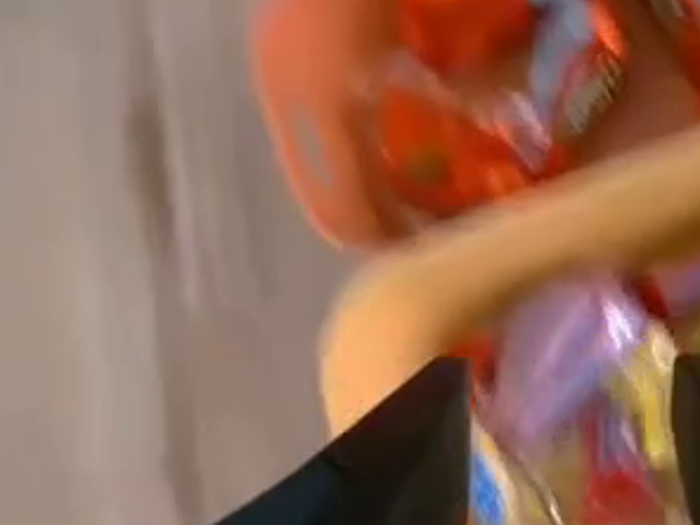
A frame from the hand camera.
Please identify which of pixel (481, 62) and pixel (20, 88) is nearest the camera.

pixel (481, 62)

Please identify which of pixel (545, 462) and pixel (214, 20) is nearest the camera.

pixel (545, 462)

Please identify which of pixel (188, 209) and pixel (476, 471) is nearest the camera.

pixel (476, 471)

